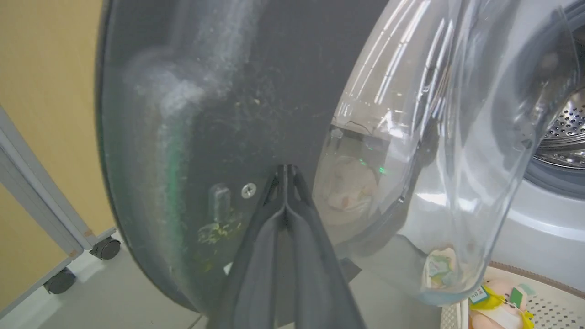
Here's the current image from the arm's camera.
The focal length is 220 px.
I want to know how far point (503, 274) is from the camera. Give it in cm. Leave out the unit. 41.4
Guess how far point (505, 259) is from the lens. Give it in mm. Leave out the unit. 461
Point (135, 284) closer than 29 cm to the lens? No.
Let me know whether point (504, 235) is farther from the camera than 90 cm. No.
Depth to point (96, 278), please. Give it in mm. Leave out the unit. 625
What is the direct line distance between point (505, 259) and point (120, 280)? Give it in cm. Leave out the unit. 97.8
